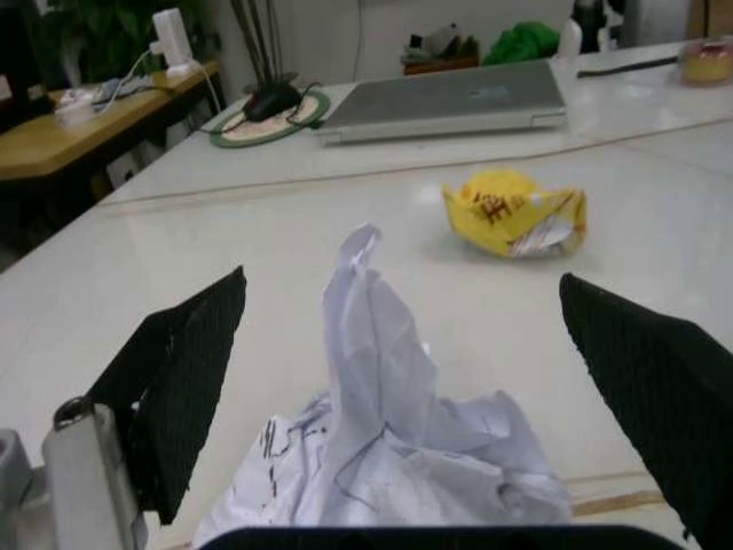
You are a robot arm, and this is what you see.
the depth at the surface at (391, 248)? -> 0.325m.
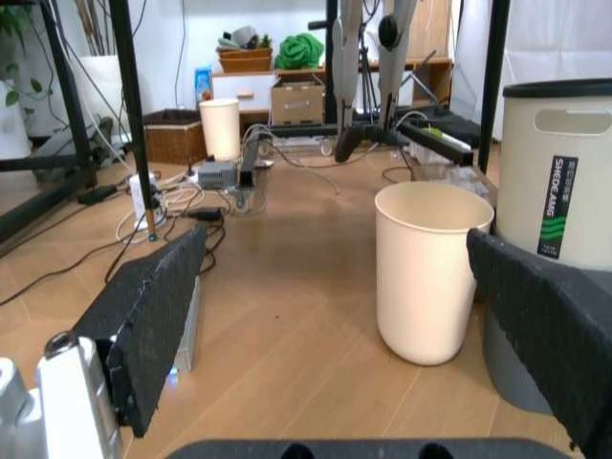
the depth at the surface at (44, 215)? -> 1.393m.
